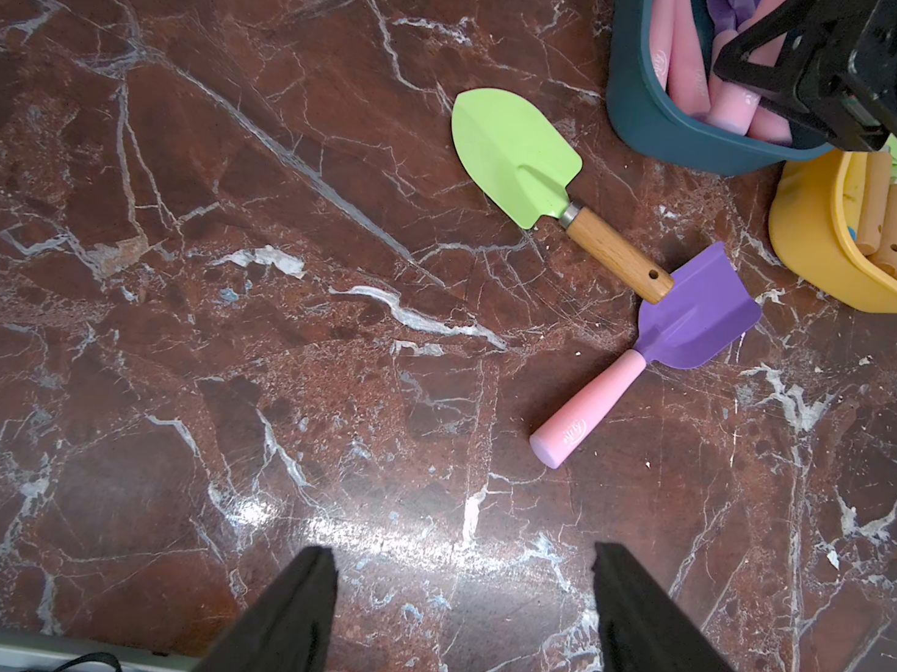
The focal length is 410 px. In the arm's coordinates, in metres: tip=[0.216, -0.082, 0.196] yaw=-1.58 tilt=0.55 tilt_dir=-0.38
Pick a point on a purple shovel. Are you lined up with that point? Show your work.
Purple shovel: at (706, 311)
Spot straight below the gripper: (401, 425)
Error right in the image ~ 0.230 m
Error up in the image ~ 0.075 m
Image right, in the arm's axes = (cos(yaw), sin(yaw)) = (cos(-1.58), sin(-1.58)) = (-0.009, -1.000)
Image up, in the arm's axes = (-sin(yaw), cos(yaw)) = (1.000, -0.009)
Move = error right * image right + error up * image up = 0.230 * (-0.009, -1.000) + 0.075 * (1.000, -0.009) = (0.073, -0.231) m
Goal = tip + move = (0.216, -0.082) + (0.073, -0.231) = (0.289, -0.313) m
Length of the move = sqrt(0.073**2 + (-0.231)**2) = 0.242 m
Lined up (within 0.02 m)? 0.242 >= 0.02, so no
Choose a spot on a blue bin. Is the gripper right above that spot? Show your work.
Blue bin: at (673, 139)
Spot straight below the gripper: (401, 425)
Error right in the image ~ 0.177 m
Error up in the image ~ 0.180 m
Image right, in the arm's axes = (cos(yaw), sin(yaw)) = (cos(-1.58), sin(-1.58)) = (-0.009, -1.000)
Image up, in the arm's axes = (-sin(yaw), cos(yaw)) = (1.000, -0.009)
Move = error right * image right + error up * image up = 0.177 * (-0.009, -1.000) + 0.180 * (1.000, -0.009) = (0.178, -0.179) m
Goal = tip + move = (0.216, -0.082) + (0.178, -0.179) = (0.394, -0.261) m
Length of the move = sqrt(0.178**2 + (-0.179)**2) = 0.252 m
Lined up (within 0.02 m)? 0.252 >= 0.02, so no
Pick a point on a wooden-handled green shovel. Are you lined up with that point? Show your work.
Wooden-handled green shovel: at (523, 164)
Spot straight below the gripper: (401, 425)
Error right in the image ~ 0.085 m
Error up in the image ~ 0.174 m
Image right, in the arm's axes = (cos(yaw), sin(yaw)) = (cos(-1.58), sin(-1.58)) = (-0.009, -1.000)
Image up, in the arm's axes = (-sin(yaw), cos(yaw)) = (1.000, -0.009)
Move = error right * image right + error up * image up = 0.085 * (-0.009, -1.000) + 0.174 * (1.000, -0.009) = (0.173, -0.087) m
Goal = tip + move = (0.216, -0.082) + (0.173, -0.087) = (0.389, -0.169) m
Length of the move = sqrt(0.173**2 + (-0.087)**2) = 0.194 m
Lined up (within 0.02 m)? 0.194 >= 0.02, so no
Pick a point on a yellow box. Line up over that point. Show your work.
Yellow box: at (812, 240)
Spot straight below the gripper: (401, 425)
Error right in the image ~ 0.293 m
Error up in the image ~ 0.122 m
Image right, in the arm's axes = (cos(yaw), sin(yaw)) = (cos(-1.58), sin(-1.58)) = (-0.009, -1.000)
Image up, in the arm's axes = (-sin(yaw), cos(yaw)) = (1.000, -0.009)
Move = error right * image right + error up * image up = 0.293 * (-0.009, -1.000) + 0.122 * (1.000, -0.009) = (0.119, -0.294) m
Goal = tip + move = (0.216, -0.082) + (0.119, -0.294) = (0.335, -0.376) m
Length of the move = sqrt(0.119**2 + (-0.294)**2) = 0.317 m
Lined up before moving (within 0.02 m)? 0.317 >= 0.02, so no
